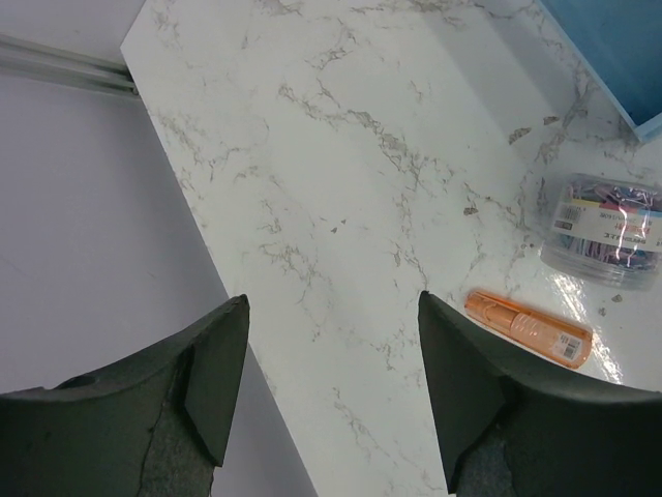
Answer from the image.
Does the surface at column 123, row 459 appear deeper in the image than the surface at column 161, row 115?
=> No.
Next, the distance between the surface at column 123, row 459 and the surface at column 294, row 137.
=> Around 35.4 centimetres.
Estimate the true distance between the surface at column 253, row 377 and the surface at column 324, row 381.
=> Around 11.5 centimetres.
Determine whether the surface at column 531, row 80 is positioned at a distance of less than 60 centimetres from the camera.
=> Yes.
What's the length of the vector from the surface at column 531, row 80 to the surface at column 161, row 115?
=> Around 42.1 centimetres.
